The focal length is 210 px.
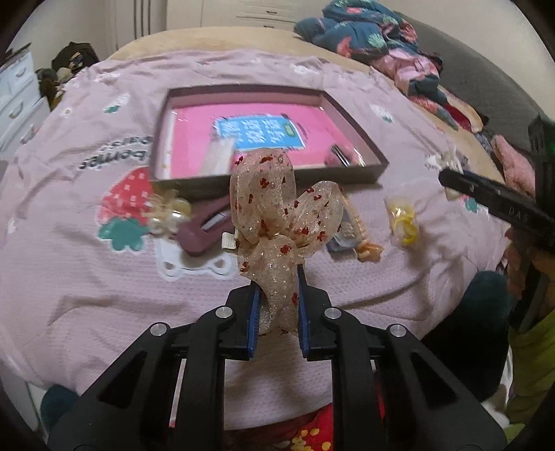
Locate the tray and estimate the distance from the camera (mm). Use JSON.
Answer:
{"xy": [347, 177], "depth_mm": 260}

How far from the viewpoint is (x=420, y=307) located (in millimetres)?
197

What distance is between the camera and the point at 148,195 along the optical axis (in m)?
0.207

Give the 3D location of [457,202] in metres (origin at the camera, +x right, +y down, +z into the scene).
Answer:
(0.363, -0.039, 0.315)

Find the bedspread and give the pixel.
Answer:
[87,295]

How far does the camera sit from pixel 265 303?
0.336 ft

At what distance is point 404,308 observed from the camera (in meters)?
0.194

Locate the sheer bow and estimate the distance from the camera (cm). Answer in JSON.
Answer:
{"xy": [278, 222], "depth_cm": 11.1}

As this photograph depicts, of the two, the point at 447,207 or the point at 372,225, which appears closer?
the point at 372,225

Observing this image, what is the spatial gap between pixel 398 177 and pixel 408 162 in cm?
7.0

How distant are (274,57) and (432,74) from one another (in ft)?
2.360

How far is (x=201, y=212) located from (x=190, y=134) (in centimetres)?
15.8

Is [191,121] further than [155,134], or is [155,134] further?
[191,121]

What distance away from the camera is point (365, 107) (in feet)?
1.402

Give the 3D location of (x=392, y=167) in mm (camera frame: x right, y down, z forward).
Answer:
(198, -93, 322)

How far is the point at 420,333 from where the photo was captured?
19.0cm

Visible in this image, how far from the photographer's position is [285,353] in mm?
154

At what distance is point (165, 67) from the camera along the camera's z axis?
0.387m

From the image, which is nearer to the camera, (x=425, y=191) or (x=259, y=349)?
(x=259, y=349)

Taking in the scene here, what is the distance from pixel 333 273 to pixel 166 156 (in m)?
0.243
